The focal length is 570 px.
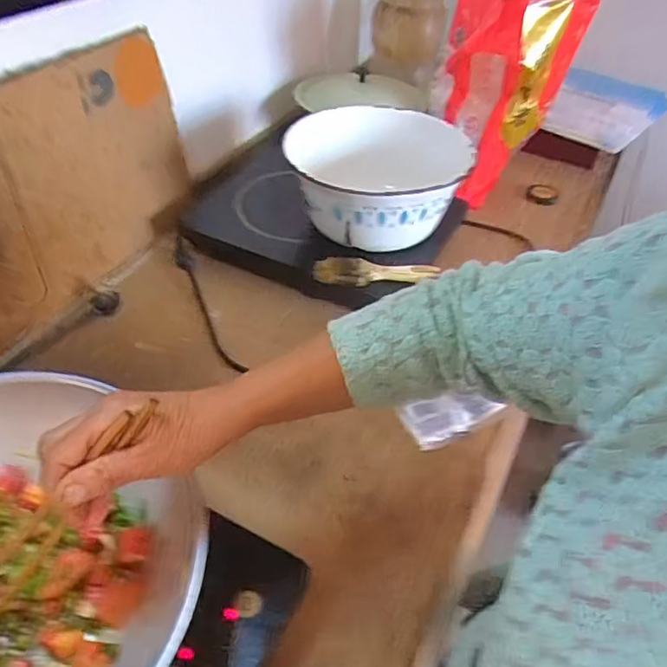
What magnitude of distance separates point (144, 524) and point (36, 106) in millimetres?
471

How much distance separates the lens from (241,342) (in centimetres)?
74.1

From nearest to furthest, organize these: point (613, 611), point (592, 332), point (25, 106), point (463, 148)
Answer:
1. point (613, 611)
2. point (592, 332)
3. point (25, 106)
4. point (463, 148)

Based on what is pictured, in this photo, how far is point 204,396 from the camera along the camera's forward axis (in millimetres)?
384

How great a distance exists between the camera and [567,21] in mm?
814

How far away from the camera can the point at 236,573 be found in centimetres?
45.8

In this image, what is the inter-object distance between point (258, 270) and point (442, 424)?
0.361 metres

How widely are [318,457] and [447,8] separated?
1.067m

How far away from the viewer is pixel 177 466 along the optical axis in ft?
1.190

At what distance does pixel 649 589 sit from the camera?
224 mm

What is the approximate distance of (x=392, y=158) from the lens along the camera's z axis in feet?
2.736

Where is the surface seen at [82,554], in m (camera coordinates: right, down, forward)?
(-0.193, 0.170, 0.437)

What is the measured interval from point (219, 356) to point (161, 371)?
73 millimetres

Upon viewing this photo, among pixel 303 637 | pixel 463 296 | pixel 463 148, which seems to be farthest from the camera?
pixel 463 148

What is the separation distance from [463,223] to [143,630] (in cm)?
75.5

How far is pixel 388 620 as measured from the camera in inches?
19.16

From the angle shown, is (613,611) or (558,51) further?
(558,51)

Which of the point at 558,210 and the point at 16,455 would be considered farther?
the point at 558,210

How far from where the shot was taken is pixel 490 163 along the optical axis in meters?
0.954

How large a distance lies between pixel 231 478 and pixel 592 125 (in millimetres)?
996

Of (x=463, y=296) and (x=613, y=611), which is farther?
(x=463, y=296)

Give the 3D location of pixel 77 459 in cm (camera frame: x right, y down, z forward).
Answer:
(-15.7, 7.7, 34.9)

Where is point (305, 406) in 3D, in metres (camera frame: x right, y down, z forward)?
(-0.020, 0.052, 0.400)
